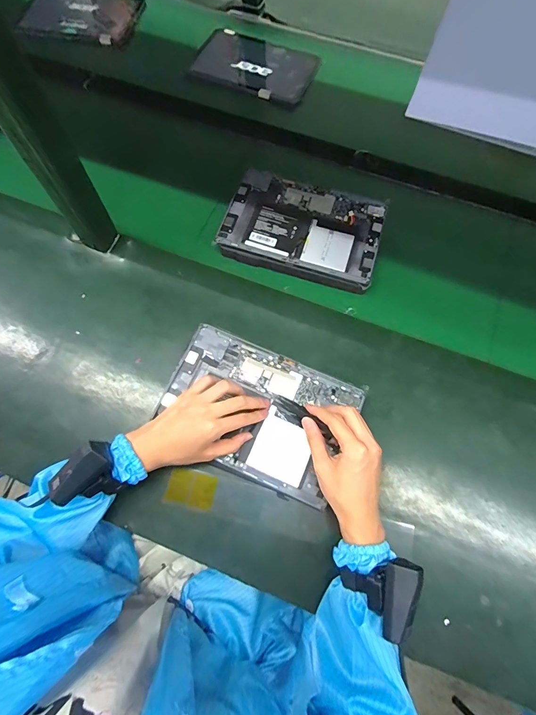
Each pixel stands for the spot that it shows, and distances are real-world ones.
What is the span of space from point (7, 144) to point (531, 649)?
1.173 metres

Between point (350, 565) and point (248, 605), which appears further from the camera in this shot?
point (248, 605)

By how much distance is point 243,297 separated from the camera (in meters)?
0.540

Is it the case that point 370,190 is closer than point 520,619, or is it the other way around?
point 520,619

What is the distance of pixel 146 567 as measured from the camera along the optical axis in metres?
0.506

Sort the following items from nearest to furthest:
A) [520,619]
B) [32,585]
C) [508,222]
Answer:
[32,585], [520,619], [508,222]

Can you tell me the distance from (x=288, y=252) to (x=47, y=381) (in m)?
0.416

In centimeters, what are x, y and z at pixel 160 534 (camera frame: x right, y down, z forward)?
(-13.6, 22.4, 43.4)

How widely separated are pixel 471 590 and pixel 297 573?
220 millimetres

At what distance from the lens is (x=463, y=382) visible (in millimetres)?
497

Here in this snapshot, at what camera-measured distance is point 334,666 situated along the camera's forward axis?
36.1cm

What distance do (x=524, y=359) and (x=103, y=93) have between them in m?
0.969

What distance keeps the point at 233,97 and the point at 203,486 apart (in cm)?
77.7

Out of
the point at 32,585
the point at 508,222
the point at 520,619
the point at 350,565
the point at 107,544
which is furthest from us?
the point at 508,222

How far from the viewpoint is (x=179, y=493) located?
0.453m

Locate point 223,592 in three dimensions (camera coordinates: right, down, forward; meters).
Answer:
(-0.061, 0.324, 0.473)

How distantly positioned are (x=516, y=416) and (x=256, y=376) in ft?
1.215

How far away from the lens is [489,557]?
440mm

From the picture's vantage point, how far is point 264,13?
2.635 feet

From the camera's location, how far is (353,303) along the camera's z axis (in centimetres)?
55.0

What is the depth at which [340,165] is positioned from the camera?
66.0 centimetres

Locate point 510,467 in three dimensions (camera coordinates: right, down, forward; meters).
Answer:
(0.331, 0.149, 0.471)
